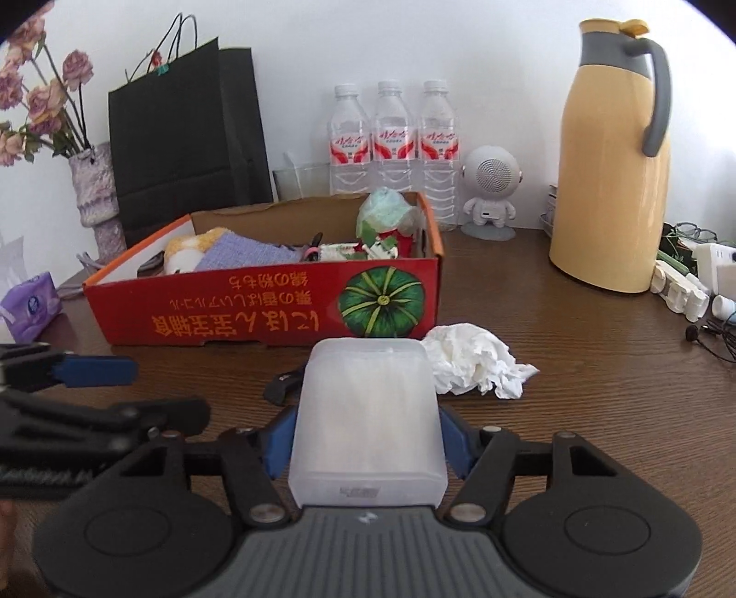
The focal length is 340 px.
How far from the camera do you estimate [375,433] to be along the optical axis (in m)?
0.12

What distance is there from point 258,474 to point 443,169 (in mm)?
453

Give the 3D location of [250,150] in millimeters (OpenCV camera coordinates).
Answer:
(-177, -270, 438)

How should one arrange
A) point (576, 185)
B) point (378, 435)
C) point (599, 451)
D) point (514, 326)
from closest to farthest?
point (599, 451)
point (378, 435)
point (514, 326)
point (576, 185)

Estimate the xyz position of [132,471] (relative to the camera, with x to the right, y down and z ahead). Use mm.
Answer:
(-59, 35, 65)

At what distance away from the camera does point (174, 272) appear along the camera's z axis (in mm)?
311

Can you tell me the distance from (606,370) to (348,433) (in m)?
0.21

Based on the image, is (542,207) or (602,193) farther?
(542,207)

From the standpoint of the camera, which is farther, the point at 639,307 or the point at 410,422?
the point at 639,307

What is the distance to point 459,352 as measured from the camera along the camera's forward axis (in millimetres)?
199

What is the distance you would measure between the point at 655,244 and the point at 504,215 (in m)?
0.23

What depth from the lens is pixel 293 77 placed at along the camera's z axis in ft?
1.35

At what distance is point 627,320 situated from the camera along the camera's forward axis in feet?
0.86

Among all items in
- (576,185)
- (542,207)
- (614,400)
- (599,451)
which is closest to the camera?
(599,451)

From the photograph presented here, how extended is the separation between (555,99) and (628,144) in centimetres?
23.4

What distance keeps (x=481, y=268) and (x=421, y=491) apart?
0.31 metres

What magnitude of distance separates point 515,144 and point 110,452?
0.57m

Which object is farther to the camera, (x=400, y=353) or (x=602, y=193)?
(x=602, y=193)

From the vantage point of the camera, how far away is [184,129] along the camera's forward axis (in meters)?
0.37

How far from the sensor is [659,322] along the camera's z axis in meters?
0.25

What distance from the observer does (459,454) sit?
0.10 m

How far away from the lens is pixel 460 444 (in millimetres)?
98

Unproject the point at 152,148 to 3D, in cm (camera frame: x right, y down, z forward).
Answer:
(-33.0, -27.7, 38.7)
